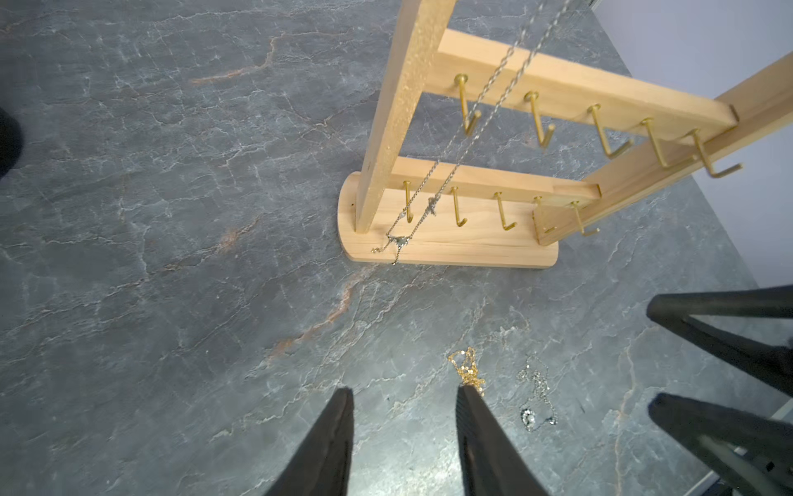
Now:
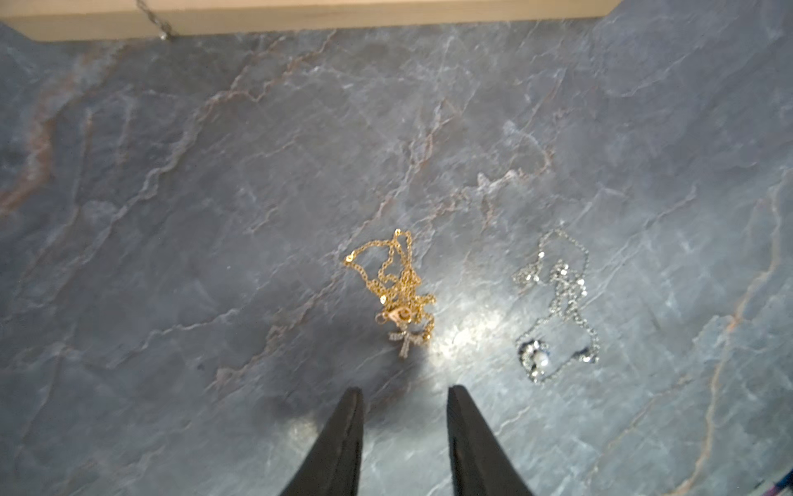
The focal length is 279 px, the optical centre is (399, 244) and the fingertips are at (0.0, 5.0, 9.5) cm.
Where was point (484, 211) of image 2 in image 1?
[503, 343]
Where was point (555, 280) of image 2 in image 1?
[534, 379]
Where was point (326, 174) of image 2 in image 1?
[443, 319]
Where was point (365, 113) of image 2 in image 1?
[458, 297]
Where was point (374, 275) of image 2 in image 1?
[459, 366]
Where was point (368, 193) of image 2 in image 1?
[457, 329]
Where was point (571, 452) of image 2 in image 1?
[549, 477]
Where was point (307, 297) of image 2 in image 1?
[432, 372]
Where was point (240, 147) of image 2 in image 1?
[413, 305]
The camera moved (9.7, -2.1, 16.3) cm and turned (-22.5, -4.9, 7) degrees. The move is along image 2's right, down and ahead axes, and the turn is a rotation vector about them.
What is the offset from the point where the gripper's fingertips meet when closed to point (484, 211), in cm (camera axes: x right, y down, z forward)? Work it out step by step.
Match in image 1: (503, 343)
Lens distortion: small
Corrected for the turn = (503, 343) rotated by (22.5, 4.9, -7) degrees = (530, 217)
Shift in x = 530 - 484 = 46 px
Pixels from centre = 530 - 399 = 131 px
Depth = (focal length · move right - pixels from centre · move ahead) / shift = (279 · 9.7 - 131 · 16.3) / 46 = (2706.3 - 2135.3) / 46 = 571 / 46 = 12.4 cm
Right of the camera = (x - centre x) · depth / focal length = (484 - 399) · 12.4 / 279 = 3.8 cm
Down from the camera = (y - centre y) · depth / focal length = (211 - 244) · 12.4 / 279 = -1.5 cm
Offset = (right, down, depth) - fingertips = (3.8, -1.5, 12.4) - (0.0, 5.0, 9.5) = (3.8, -6.5, 2.9) cm
Between the fingers? no
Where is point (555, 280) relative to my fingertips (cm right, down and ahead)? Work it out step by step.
Match in image 1: (534, 379)
Lens distortion: small, but non-square pixels can throw off triangulation
Estimated depth ≈ 12.7 cm
Right of the camera = (x - centre x) · depth / focal length = (555 - 399) · 12.7 / 279 = 7.1 cm
Down from the camera = (y - centre y) · depth / focal length = (280 - 244) · 12.7 / 279 = 1.6 cm
Offset = (right, down, depth) - fingertips = (7.1, 1.6, 12.7) - (0.0, 5.0, 9.5) = (7.1, -3.4, 3.2) cm
Between the fingers? no
